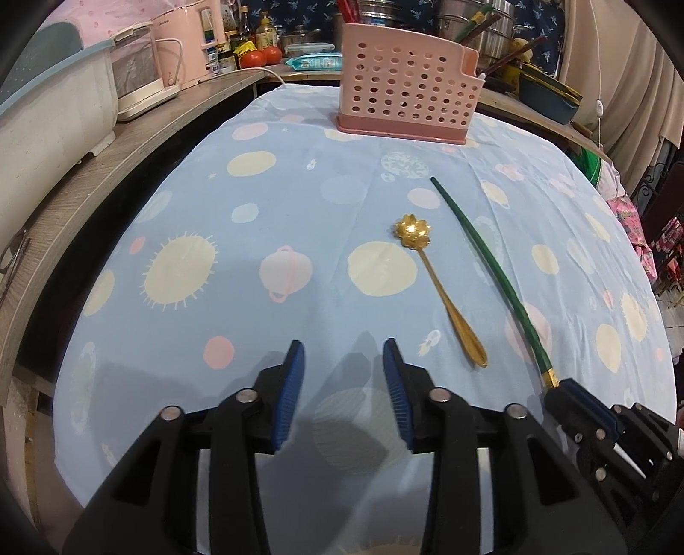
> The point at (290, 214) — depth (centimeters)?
20.0
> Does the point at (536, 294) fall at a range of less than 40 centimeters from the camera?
yes
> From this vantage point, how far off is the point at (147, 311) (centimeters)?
14.4
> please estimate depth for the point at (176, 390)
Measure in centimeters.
11.7
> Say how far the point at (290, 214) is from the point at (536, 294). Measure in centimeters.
20.5
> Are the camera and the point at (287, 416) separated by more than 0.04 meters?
yes
